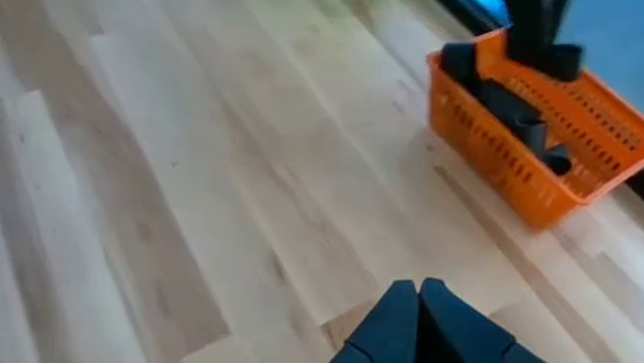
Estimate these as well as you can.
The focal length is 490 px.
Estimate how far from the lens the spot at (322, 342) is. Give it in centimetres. About 27.0 centimetres.
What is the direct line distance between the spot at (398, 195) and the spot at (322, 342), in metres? About 0.119 metres.
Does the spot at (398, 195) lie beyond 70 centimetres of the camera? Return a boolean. False
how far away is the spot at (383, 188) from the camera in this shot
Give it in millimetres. About 345 millimetres.
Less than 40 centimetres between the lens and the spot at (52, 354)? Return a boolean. True
